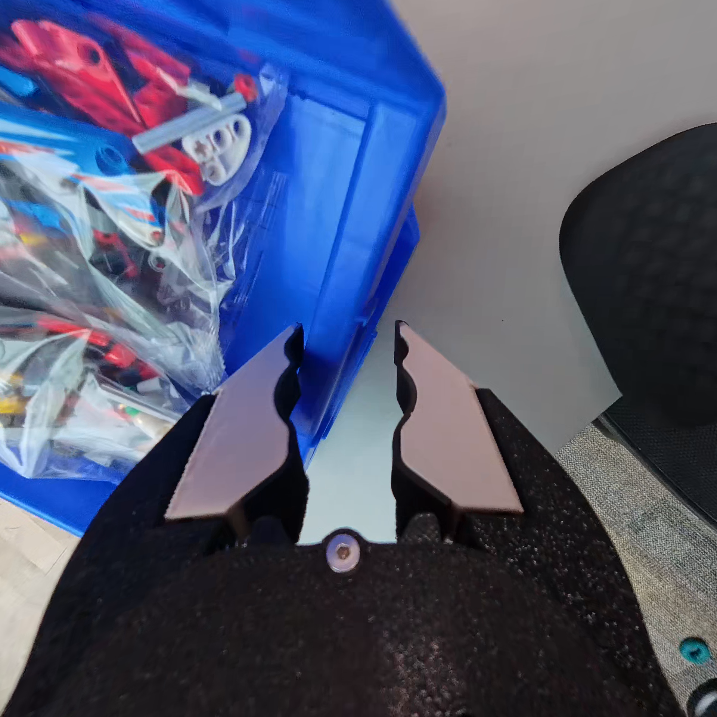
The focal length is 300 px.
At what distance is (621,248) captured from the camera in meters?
0.186

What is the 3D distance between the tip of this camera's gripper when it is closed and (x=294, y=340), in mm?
43

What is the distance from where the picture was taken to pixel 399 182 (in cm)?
9.9

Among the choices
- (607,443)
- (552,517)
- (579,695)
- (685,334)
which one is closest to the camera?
(579,695)

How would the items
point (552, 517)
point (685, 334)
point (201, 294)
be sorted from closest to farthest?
point (552, 517) → point (201, 294) → point (685, 334)

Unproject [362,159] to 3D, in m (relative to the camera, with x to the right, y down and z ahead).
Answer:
(0.001, -0.066, 0.100)

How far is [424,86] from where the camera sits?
0.270 feet

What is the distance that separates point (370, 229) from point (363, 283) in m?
0.019

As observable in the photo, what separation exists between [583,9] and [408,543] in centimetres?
30.8

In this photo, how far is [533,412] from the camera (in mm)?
227

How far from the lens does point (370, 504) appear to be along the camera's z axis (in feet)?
0.844

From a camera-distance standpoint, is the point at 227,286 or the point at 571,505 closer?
the point at 571,505

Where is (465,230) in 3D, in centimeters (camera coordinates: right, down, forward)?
(7.6, -9.1, 21.4)

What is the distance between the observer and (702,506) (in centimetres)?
28.0

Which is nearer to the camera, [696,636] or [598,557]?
[598,557]

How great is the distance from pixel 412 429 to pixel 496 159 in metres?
0.213

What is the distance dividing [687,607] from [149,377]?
4.896 feet

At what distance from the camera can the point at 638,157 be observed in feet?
0.602

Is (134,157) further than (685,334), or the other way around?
(685,334)

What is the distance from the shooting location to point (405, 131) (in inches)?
3.67

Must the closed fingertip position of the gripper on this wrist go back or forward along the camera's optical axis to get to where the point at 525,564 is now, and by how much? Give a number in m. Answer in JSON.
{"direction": "back", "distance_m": 0.099}

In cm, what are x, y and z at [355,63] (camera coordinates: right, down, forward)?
(-0.1, -8.4, 8.6)

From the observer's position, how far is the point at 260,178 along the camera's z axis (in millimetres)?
137

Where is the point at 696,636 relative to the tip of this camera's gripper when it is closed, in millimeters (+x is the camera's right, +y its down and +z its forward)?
(1007, 842, 743)

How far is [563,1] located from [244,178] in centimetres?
23.1

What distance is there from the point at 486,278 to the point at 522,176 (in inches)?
2.73

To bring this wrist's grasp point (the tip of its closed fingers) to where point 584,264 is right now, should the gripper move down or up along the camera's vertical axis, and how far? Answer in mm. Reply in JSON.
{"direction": "up", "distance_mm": 47}
